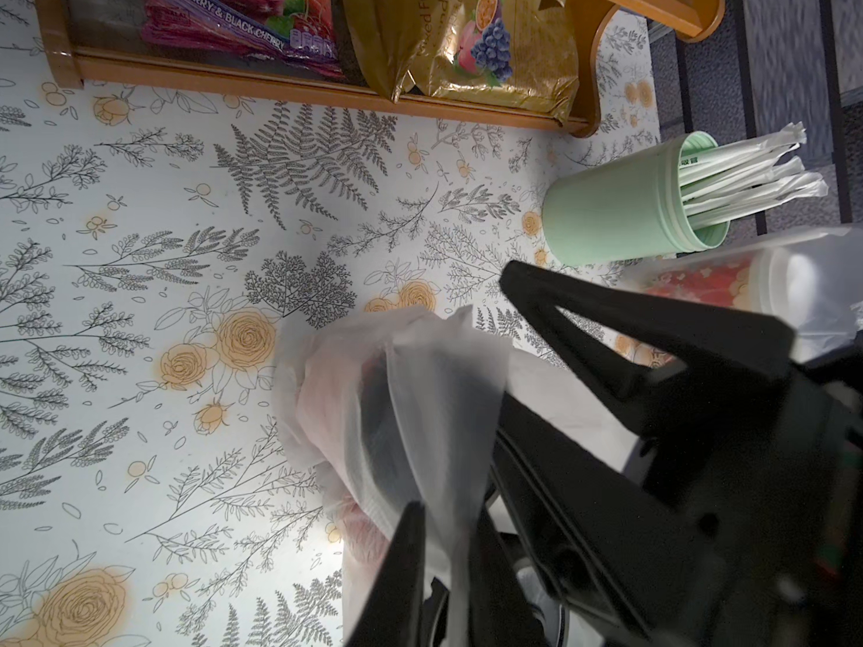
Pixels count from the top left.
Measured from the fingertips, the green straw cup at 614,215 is 36.6 centimetres away.
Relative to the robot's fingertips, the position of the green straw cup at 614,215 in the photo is higher.
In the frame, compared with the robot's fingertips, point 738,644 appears lower.
